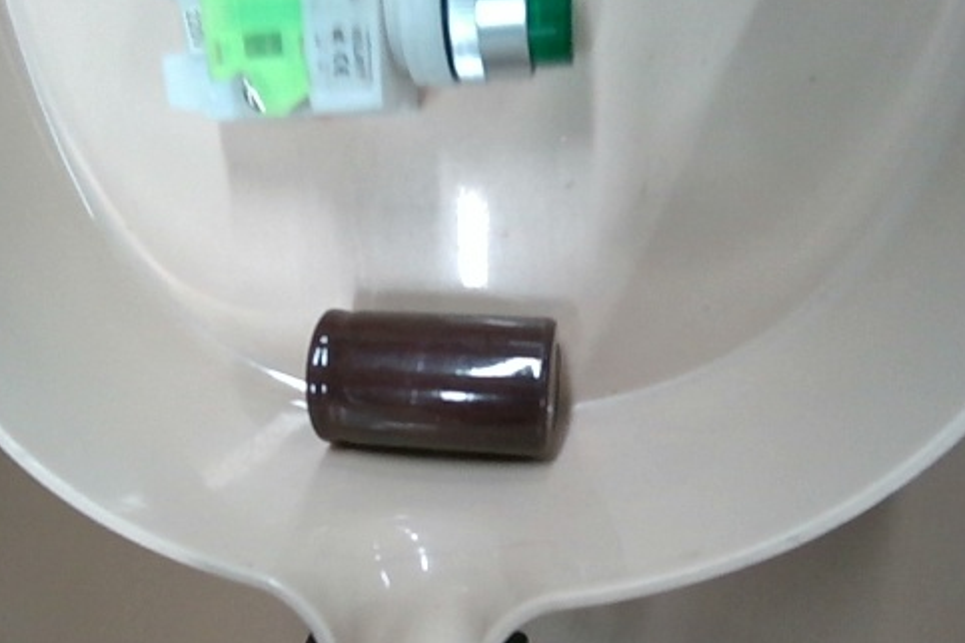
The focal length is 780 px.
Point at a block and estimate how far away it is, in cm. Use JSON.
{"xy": [436, 386], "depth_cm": 17.2}
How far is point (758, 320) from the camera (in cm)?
17.2
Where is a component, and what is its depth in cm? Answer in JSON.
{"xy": [360, 4], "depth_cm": 15.6}
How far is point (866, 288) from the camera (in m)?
0.158
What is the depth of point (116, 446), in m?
0.153
